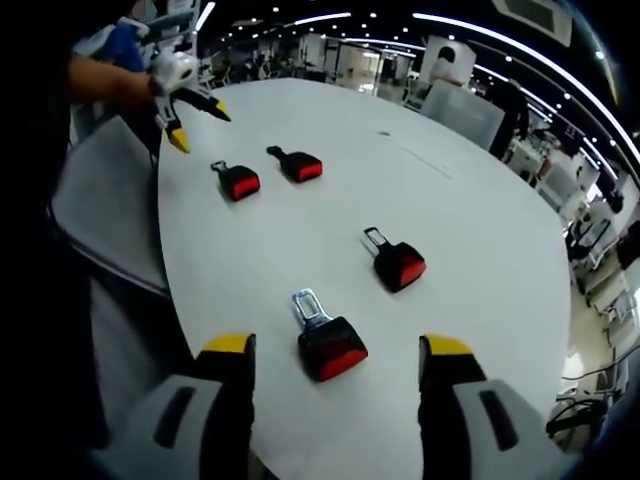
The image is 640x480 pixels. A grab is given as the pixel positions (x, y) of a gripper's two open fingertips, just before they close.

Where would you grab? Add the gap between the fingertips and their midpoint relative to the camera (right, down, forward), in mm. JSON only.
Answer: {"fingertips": [[292, 330], [371, 360]], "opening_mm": 80, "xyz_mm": [5, 94, 178]}

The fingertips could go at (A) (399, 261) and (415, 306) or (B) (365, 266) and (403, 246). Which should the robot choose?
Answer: B

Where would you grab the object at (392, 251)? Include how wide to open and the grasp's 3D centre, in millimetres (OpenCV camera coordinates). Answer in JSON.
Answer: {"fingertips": [[386, 289], [426, 275]], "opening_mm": 61, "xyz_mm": [93, 44, 229]}

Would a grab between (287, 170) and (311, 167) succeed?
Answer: No

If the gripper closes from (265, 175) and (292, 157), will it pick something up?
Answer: No

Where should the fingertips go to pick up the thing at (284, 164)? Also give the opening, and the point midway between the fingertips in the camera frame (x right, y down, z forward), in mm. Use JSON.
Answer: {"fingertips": [[281, 180], [331, 173]], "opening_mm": 90, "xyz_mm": [-32, -114, 343]}

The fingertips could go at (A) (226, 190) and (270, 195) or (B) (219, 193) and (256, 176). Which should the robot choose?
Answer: B

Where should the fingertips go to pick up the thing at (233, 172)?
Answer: [[225, 202], [261, 178]]

